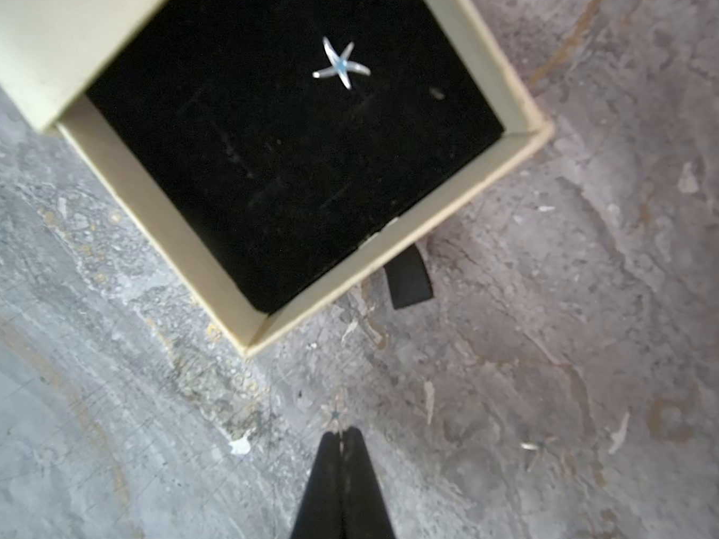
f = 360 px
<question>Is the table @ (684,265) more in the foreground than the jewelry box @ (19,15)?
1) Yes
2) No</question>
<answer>2)</answer>
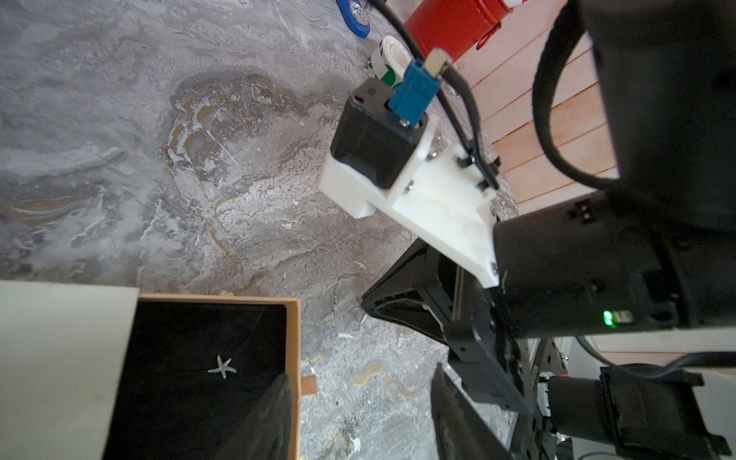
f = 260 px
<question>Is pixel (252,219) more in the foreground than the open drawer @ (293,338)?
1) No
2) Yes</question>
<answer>1)</answer>
